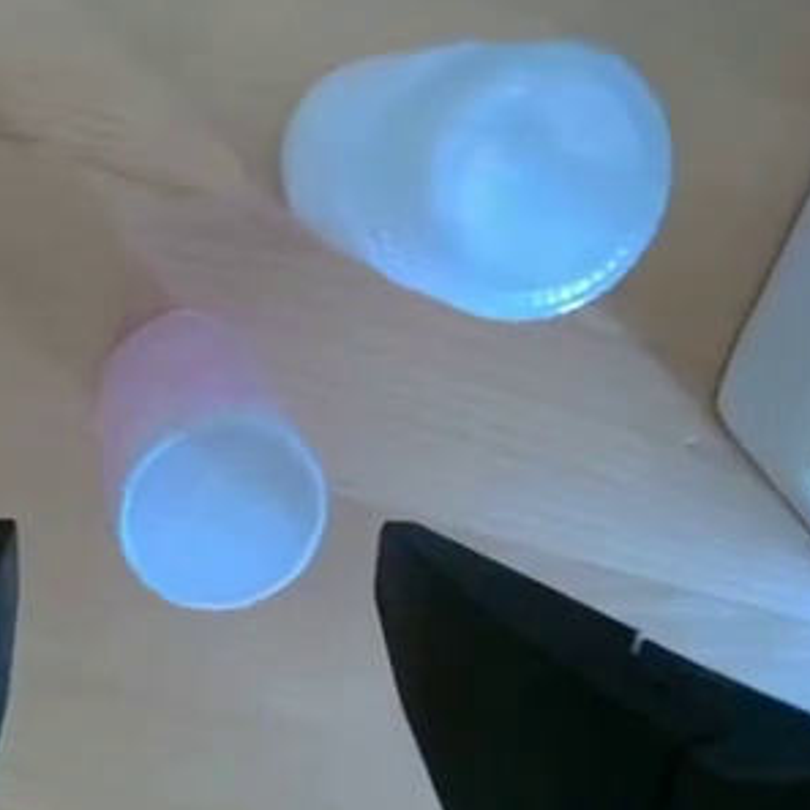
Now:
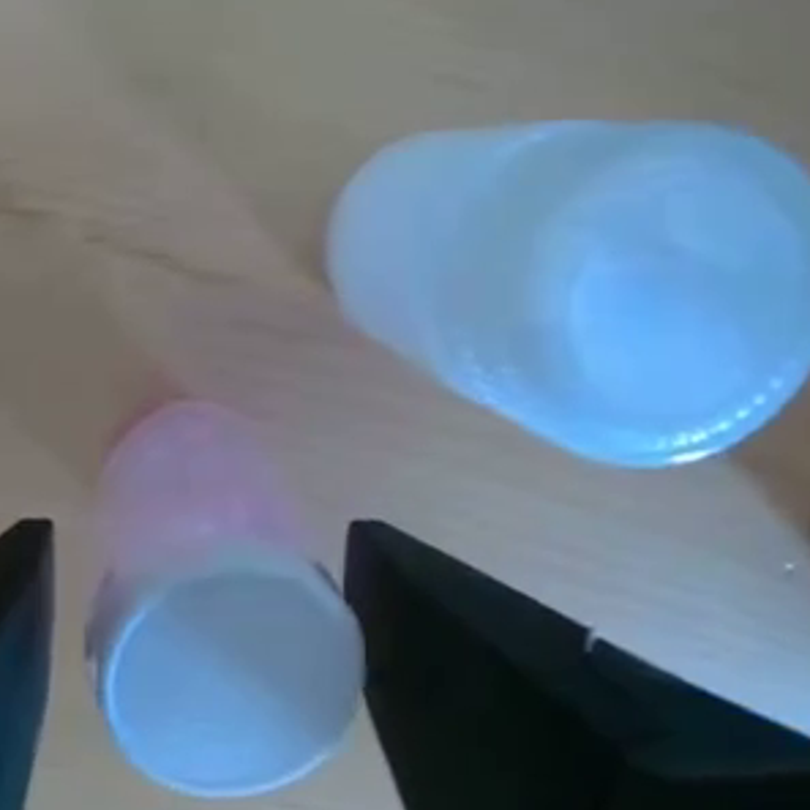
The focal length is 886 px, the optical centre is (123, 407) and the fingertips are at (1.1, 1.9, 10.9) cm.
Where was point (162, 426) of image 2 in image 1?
[154, 335]
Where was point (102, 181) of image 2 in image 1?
[86, 109]
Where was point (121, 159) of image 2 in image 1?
[102, 89]
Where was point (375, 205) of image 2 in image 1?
[316, 123]
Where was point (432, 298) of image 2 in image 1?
[359, 195]
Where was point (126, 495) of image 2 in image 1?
[126, 390]
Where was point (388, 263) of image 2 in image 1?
[328, 170]
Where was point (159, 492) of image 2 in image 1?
[155, 387]
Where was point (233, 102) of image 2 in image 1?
[197, 36]
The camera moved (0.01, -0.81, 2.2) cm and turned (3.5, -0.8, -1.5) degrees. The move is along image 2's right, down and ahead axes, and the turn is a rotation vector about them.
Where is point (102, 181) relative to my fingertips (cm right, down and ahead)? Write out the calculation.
Same point in image 1: (86, 109)
Lens distortion: small, but the point shifts too little to triangulate reliably
Estimated depth ≈ 13.6 cm
Right of the camera = (x - centre x) · depth / focal length = (102 - 123) · 13.6 / 886 = -0.3 cm
Down from the camera = (y - centre y) · depth / focal length = (181 - 407) · 13.6 / 886 = -3.5 cm
Offset = (right, down, depth) - fingertips = (-0.3, -3.5, 13.6) - (1.1, 1.9, 10.9) = (-1.4, -5.4, 2.7) cm
Would the fingertips close on that exact spot? no
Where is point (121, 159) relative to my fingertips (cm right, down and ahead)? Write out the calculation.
Same point in image 1: (102, 89)
Lens distortion: small, but the point shifts too little to triangulate reliably
Estimated depth ≈ 13.5 cm
Right of the camera = (x - centre x) · depth / focal length = (121 - 123) · 13.5 / 886 = 0.0 cm
Down from the camera = (y - centre y) · depth / focal length = (159 - 407) · 13.5 / 886 = -3.8 cm
Offset = (right, down, depth) - fingertips = (0.0, -3.8, 13.5) - (1.1, 1.9, 10.9) = (-1.1, -5.7, 2.6) cm
Would the fingertips close on that exact spot? no
